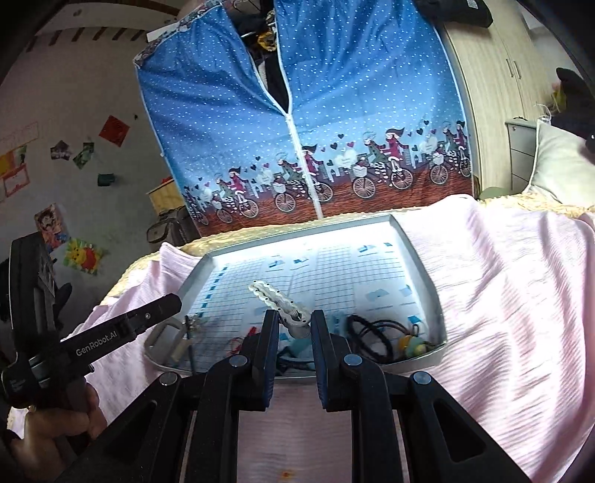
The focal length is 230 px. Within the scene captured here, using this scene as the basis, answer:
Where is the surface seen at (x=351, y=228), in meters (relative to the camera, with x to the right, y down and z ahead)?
(0.093, -0.050, 0.360)

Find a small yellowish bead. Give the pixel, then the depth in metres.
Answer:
(410, 344), 0.171 metres

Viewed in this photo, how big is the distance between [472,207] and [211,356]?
0.462m

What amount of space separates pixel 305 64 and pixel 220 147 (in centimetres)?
55.6

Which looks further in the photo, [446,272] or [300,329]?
[446,272]

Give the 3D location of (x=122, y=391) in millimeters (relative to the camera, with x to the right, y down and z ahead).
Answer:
(-230, 178, 203)

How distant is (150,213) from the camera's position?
6.827 ft

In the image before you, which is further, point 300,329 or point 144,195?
point 144,195

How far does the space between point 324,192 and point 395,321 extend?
0.831 metres

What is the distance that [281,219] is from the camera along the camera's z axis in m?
1.097

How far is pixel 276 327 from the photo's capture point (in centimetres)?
10.8

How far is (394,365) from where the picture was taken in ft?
0.513

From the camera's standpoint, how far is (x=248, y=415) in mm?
175

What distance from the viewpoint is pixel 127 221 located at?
1.815 metres

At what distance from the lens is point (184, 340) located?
245mm

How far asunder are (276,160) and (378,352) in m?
0.915

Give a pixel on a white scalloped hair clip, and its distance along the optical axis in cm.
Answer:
(276, 297), 13.5 cm

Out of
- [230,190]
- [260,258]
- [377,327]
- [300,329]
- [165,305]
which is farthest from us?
[230,190]

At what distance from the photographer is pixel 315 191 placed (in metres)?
0.974
